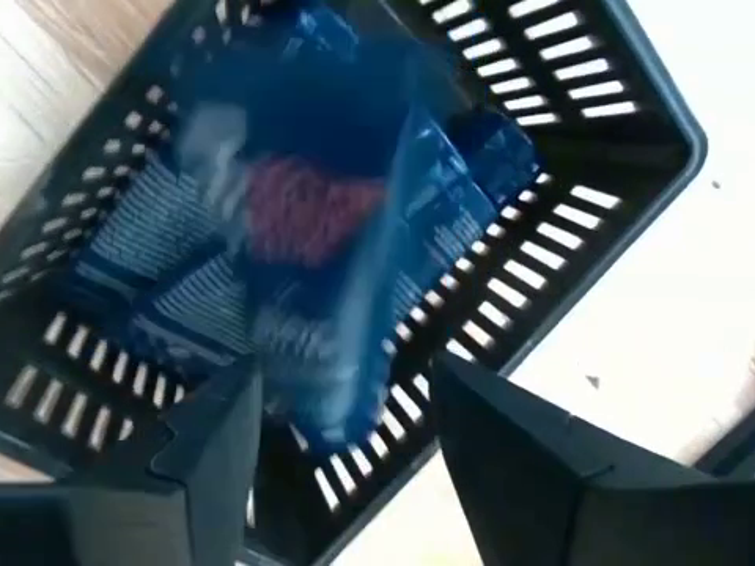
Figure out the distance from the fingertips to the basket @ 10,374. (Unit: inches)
~3.1 in.
